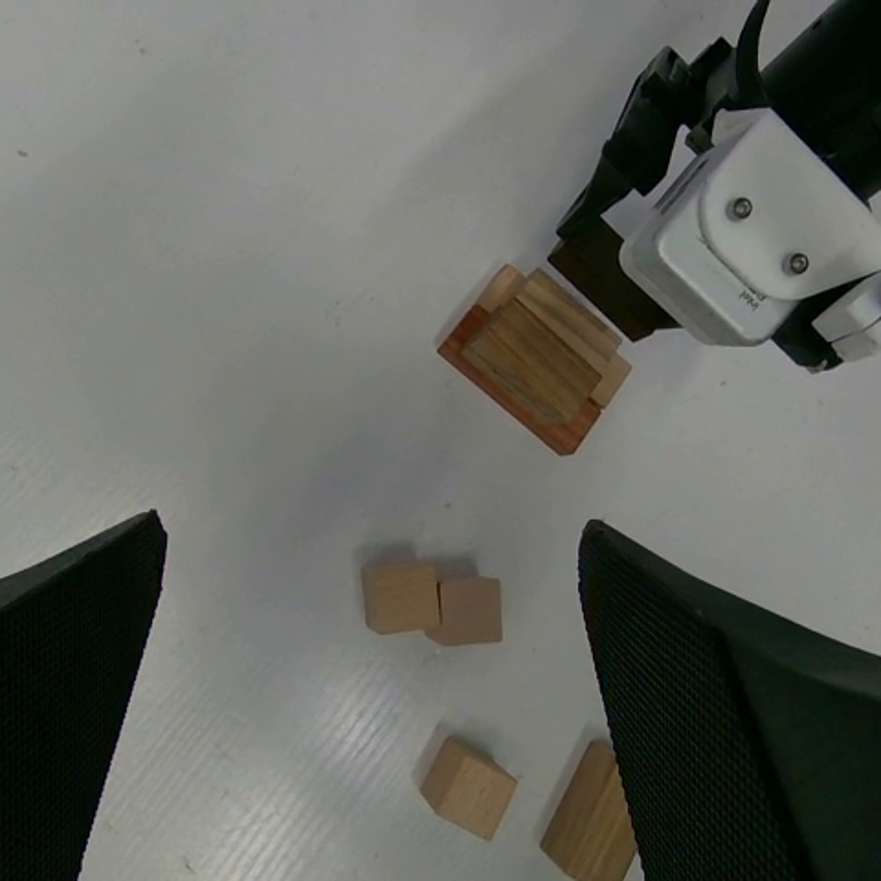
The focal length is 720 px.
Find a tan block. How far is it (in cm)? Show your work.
Position in the image: (468, 790)
Edges: (432, 769), (504, 808)
Size in pixels = √((504 - 432)² + (808 - 769)²) = 82 px
Physical size ≈ 3.8 cm
Depth = focal length · physical size / size in pixels = 720 · 3.8 / 82 = 33.4 cm
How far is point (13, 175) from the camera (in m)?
0.34
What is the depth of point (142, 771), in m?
0.32
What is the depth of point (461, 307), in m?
0.39
